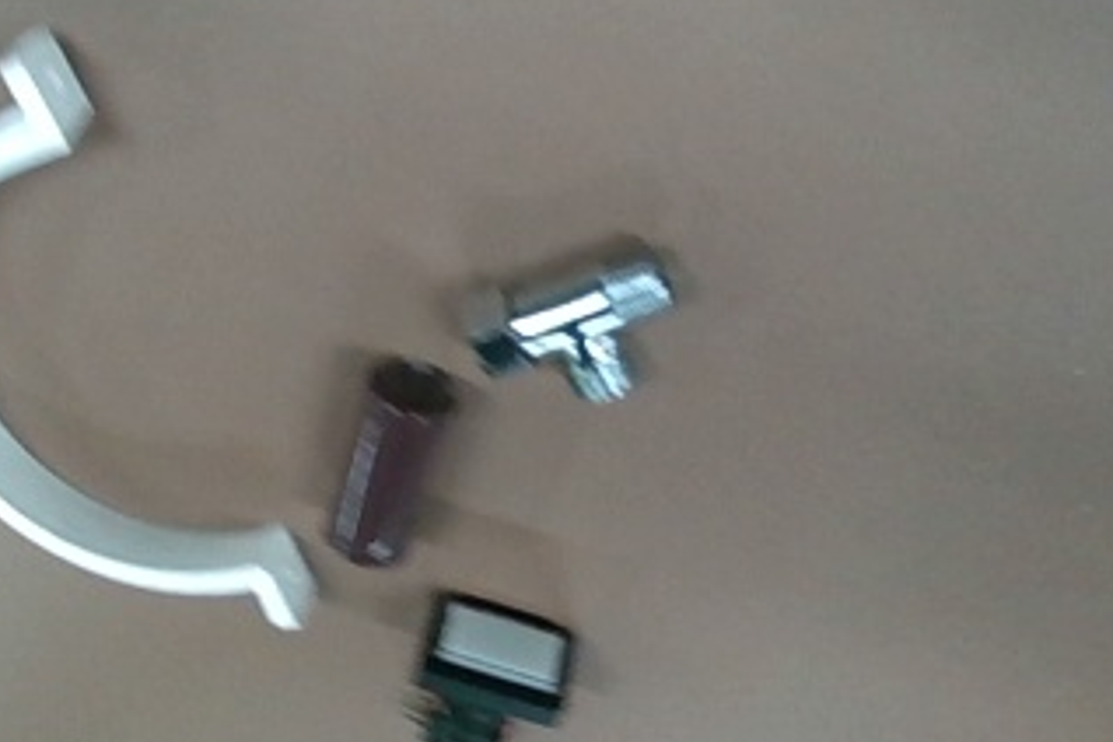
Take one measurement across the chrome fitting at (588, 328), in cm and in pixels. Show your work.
Actual size ≈ 5.9 cm
Opposite edges: (480, 363), (676, 300)
Size in the image = √((676 − 480)² + (363 − 300)²) = 206 px
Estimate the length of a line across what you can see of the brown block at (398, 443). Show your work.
Actual size ≈ 6.7 cm
Opposite edges: (364, 566), (421, 361)
Size in the image = √((421 − 364)² + (566 − 361)²) = 213 px
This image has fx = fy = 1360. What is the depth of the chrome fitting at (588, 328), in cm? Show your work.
Distance from the camera = focal length × actual size / size in the image = 1360 × 5.9 / 206 = 39.0 cm
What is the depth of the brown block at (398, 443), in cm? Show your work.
Distance from the camera = focal length × actual size / size in the image = 1360 × 6.7 / 213 = 42.8 cm
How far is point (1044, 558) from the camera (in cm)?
43.1
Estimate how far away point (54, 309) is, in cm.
42.4
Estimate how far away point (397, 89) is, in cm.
37.8
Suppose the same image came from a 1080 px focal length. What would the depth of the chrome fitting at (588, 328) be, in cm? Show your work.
Distance from the camera = focal length × actual size / size in the image = 1080 × 5.9 / 206 = 30.9 cm
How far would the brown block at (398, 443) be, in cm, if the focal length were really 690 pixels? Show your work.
Distance from the camera = focal length × actual size / size in the image = 690 × 6.7 / 213 = 21.7 cm
